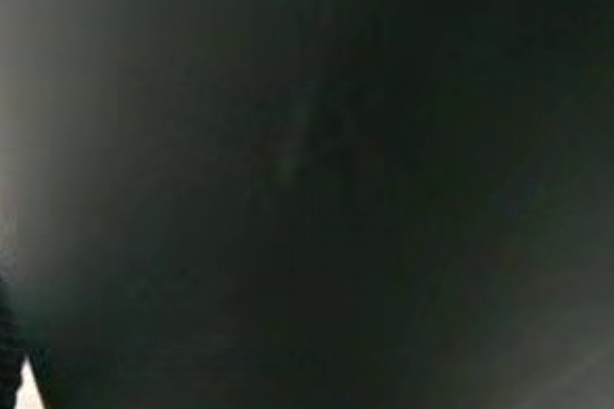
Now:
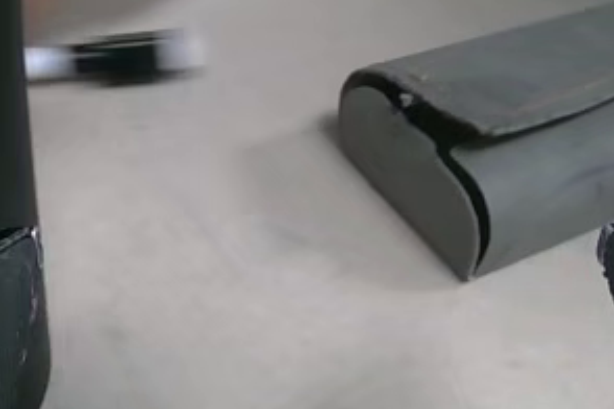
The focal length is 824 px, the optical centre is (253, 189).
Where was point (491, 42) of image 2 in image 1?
out of view
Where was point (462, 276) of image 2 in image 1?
out of view
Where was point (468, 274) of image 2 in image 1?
out of view
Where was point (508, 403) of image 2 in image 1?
out of view
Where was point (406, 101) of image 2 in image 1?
out of view
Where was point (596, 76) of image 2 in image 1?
out of view
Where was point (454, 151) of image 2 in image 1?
out of view
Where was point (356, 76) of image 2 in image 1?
out of view
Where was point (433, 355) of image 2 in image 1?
out of view
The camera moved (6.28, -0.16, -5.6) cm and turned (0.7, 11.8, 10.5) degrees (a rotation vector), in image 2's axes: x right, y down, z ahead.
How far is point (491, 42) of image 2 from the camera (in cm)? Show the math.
Same point in image 1: out of view, so can't triangulate
Estimated depth ≈ 19.7 cm
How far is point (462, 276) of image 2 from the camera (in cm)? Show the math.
Same point in image 1: out of view, so can't triangulate
Estimated depth ≈ 17.5 cm
